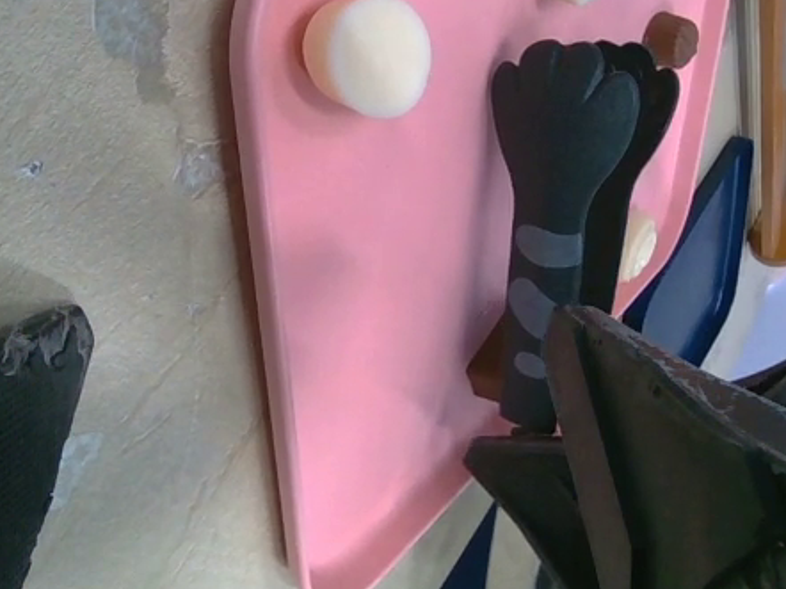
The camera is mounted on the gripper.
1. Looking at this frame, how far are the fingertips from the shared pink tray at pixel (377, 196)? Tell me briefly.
About 0.071 m.
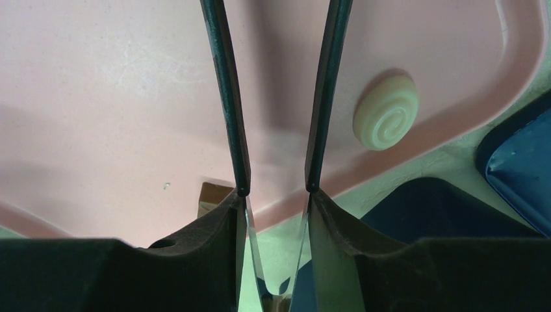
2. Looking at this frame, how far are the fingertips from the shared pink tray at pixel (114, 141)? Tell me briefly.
About 0.096 m.
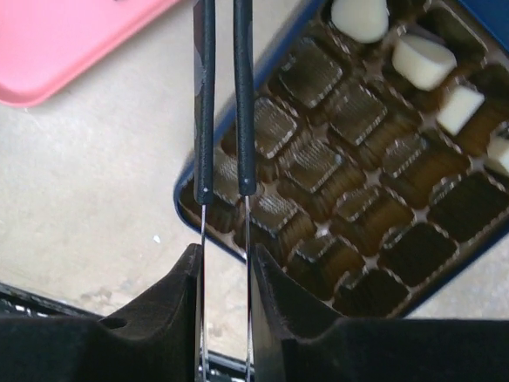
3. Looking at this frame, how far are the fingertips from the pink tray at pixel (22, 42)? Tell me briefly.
About 0.206 m.
